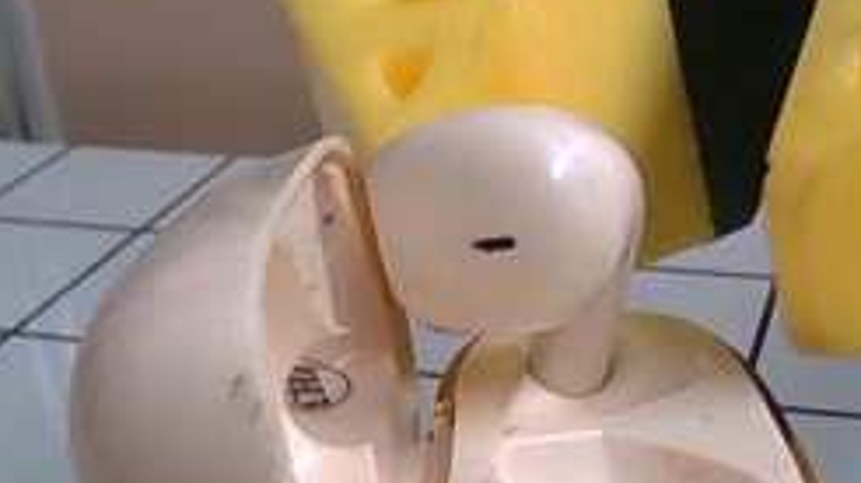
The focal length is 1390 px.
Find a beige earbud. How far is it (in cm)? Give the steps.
Location: (505, 201)
Opposite edges: (373, 209), (628, 270)
Span in pixels = sqrt((628 - 373)^2 + (270 - 209)^2) = 262 px
Real span ≈ 1.6 cm
Distance = focal length * real span / span in pixels = 1390 * 1.6 / 262 = 8.5 cm
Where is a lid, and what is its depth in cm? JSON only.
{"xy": [246, 435], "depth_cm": 6.7}
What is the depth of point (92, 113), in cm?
82.7
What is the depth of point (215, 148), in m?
0.810
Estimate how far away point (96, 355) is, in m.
0.072
